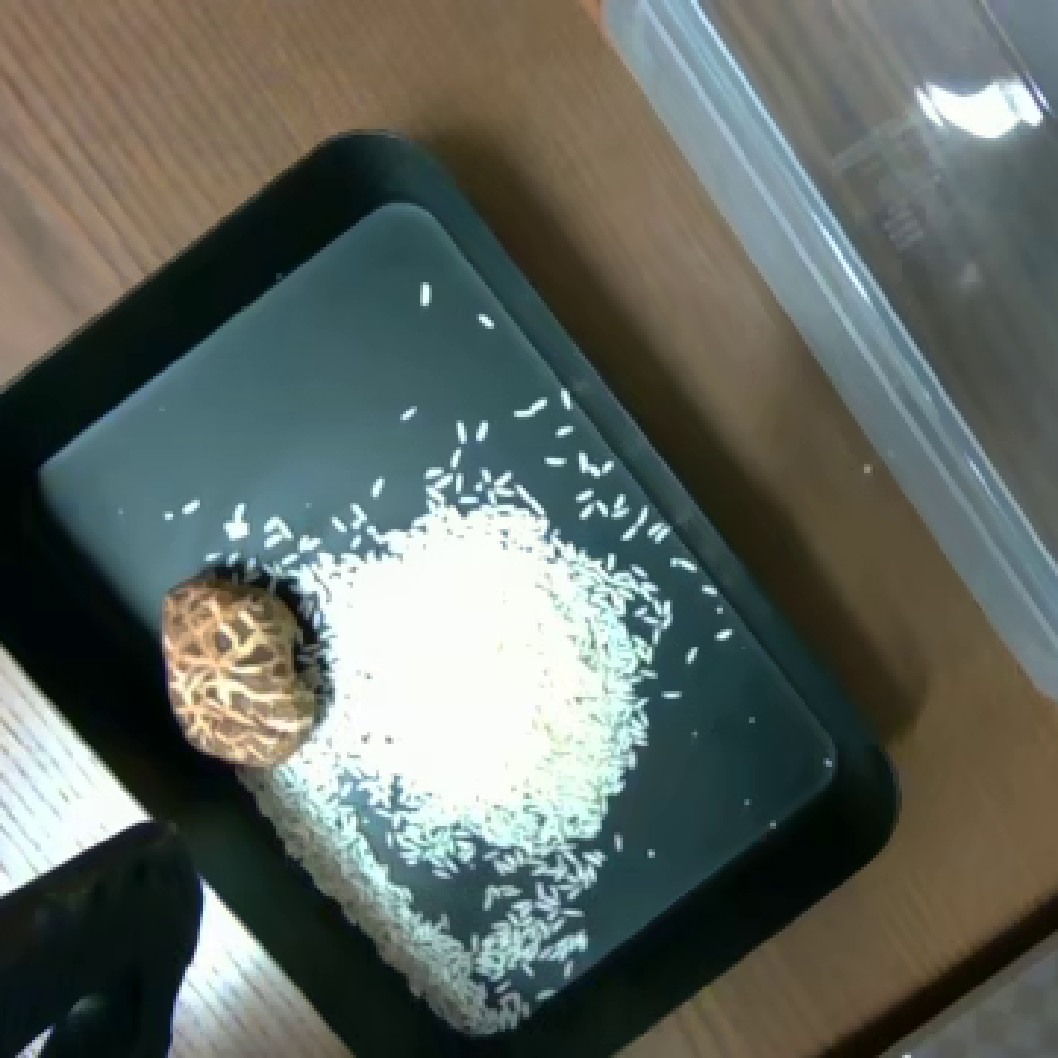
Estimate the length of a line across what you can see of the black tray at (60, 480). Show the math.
Actual span ≈ 28.5 cm
Opposite edges: (132, 294), (676, 1003)
Span in the image = √((676 − 132)² + (1003 − 294)²) = 894 px
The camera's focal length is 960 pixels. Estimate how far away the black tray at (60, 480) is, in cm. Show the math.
Distance from the camera = focal length × actual span / span in the image = 960 × 28.5 / 894 = 30.6 cm
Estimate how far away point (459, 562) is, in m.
0.321
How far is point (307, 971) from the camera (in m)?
0.308
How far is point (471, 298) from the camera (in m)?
0.315
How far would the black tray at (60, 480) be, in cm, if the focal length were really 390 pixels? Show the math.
Distance from the camera = focal length × actual span / span in the image = 390 × 28.5 / 894 = 12.4 cm
